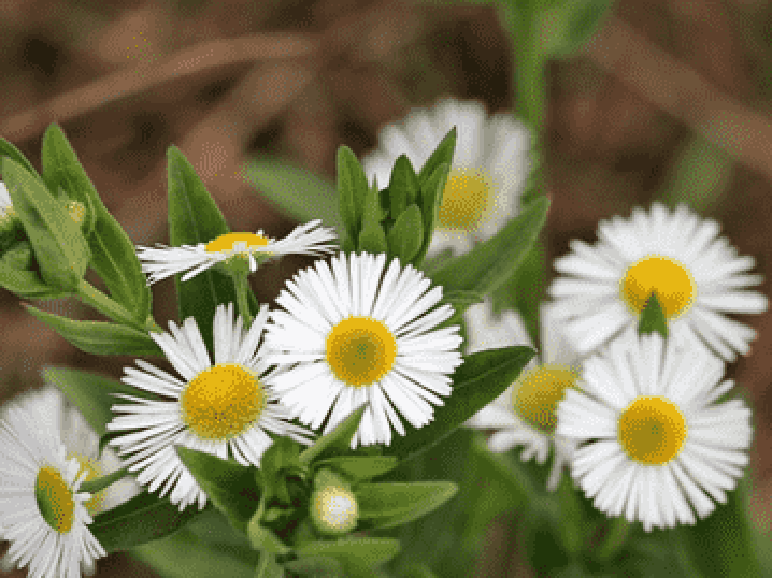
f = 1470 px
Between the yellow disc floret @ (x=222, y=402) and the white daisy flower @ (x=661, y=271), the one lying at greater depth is the white daisy flower.
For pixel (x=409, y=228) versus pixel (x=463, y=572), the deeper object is pixel (x=463, y=572).
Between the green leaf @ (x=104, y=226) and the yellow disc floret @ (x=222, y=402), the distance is 0.020 m.
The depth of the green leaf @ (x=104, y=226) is 0.132 m.
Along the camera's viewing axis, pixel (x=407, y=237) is 0.130 m out.
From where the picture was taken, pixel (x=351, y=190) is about 0.131 m away.
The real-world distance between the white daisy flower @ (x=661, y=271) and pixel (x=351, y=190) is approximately 0.041 m.
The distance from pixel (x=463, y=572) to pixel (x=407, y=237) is 0.054 m.
